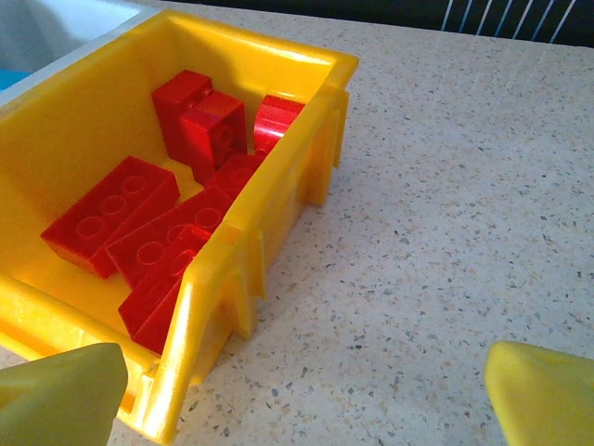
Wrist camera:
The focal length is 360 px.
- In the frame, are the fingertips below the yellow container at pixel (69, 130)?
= yes
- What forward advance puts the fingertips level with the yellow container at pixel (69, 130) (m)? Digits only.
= 0.10
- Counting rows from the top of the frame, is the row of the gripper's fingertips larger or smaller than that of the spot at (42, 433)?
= smaller
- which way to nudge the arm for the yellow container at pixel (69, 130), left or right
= left
